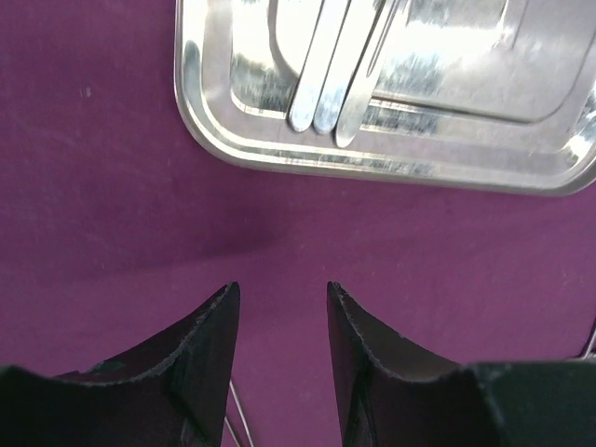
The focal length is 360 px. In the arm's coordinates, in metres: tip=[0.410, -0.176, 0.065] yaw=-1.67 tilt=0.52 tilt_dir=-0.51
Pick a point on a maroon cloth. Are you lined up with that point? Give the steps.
Maroon cloth: at (123, 219)
Going straight down, the gripper lands at: (267, 242)
Error right in the image ≈ -0.067 m
Error up in the image ≈ 0.018 m
Image right, in the arm's axes = (cos(yaw), sin(yaw)) = (cos(-1.67), sin(-1.67)) = (-0.099, -0.995)
Image up, in the arm's axes = (-sin(yaw), cos(yaw)) = (0.995, -0.099)
Move = error right * image right + error up * image up = -0.067 * (-0.099, -0.995) + 0.018 * (0.995, -0.099) = (0.025, 0.065) m
Target = tip + move = (0.410, -0.176) + (0.025, 0.065) = (0.435, -0.111) m
Length of the move = sqrt(0.025^2 + 0.065^2) = 0.070 m
Lined up (within 0.02 m)? 0.070 >= 0.02, so no
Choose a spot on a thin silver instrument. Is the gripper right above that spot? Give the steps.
Thin silver instrument: at (365, 79)
Going straight down, the gripper lands at: (267, 242)
Error right in the image ≈ 0.048 m
Error up in the image ≈ 0.080 m
Image right, in the arm's axes = (cos(yaw), sin(yaw)) = (cos(-1.67), sin(-1.67)) = (-0.099, -0.995)
Image up, in the arm's axes = (-sin(yaw), cos(yaw)) = (0.995, -0.099)
Move = error right * image right + error up * image up = 0.048 * (-0.099, -0.995) + 0.080 * (0.995, -0.099) = (0.075, -0.056) m
Target = tip + move = (0.410, -0.176) + (0.075, -0.056) = (0.485, -0.232) m
Length of the move = sqrt(0.075^2 + (-0.056)^2) = 0.094 m
Lined up (within 0.02 m)? 0.094 >= 0.02, so no
